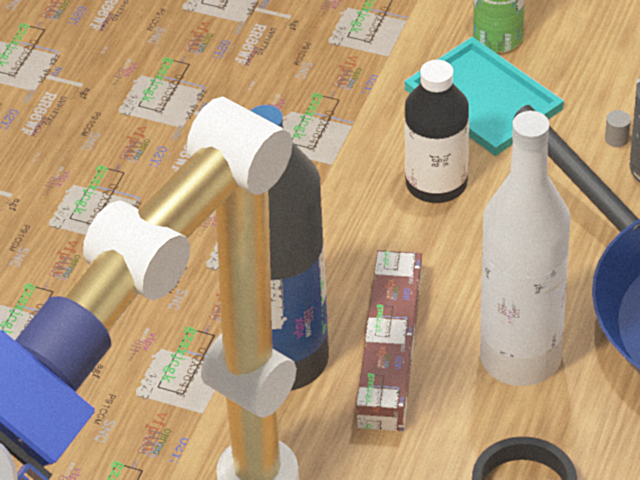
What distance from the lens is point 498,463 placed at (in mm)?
2078

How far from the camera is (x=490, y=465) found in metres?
2.069

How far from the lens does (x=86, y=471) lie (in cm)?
286.1

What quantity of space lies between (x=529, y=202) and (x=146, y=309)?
1.132 meters

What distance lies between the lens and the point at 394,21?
3.397 metres

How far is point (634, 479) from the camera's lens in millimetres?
2066

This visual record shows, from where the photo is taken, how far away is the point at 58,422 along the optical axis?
1.669m

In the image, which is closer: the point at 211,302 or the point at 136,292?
the point at 136,292

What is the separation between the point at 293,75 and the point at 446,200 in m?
1.057

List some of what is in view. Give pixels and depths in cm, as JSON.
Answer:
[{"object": "cap", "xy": [617, 128], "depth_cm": 232.6}, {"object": "tray", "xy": [493, 93], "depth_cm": 240.1}]

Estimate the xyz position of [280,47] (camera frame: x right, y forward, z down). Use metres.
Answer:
(-0.057, 3.368, -0.279)

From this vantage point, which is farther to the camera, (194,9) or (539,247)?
(194,9)

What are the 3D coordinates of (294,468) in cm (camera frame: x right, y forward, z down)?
(-2.2, 204.5, 20.1)

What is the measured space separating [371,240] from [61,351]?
25.44 inches

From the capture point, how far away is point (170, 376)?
2959mm

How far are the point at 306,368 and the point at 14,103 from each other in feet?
4.221

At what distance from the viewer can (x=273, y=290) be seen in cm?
204.3

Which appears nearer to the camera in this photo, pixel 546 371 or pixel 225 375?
pixel 225 375
